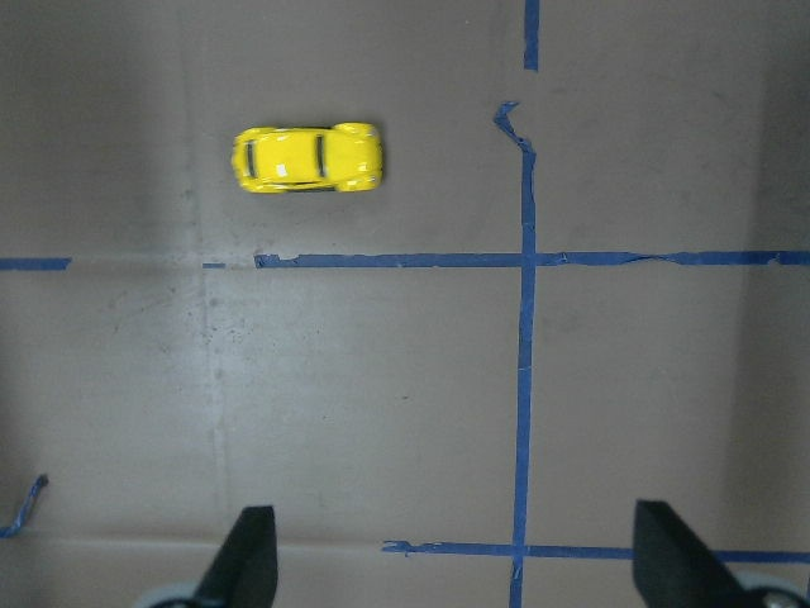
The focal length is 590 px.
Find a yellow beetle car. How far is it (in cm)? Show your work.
Location: (274, 161)
Endpoints: (232, 160), (381, 156)
Size in the image = √((381 − 232)² + (160 − 156)²) = 149 px
Actual size ≈ 11.0 cm
Depth = focal length × actual size ÷ size in the image = 590 × 11.0 ÷ 149 = 43.6 cm
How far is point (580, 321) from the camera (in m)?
0.446
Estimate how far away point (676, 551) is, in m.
0.122
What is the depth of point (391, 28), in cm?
41.7
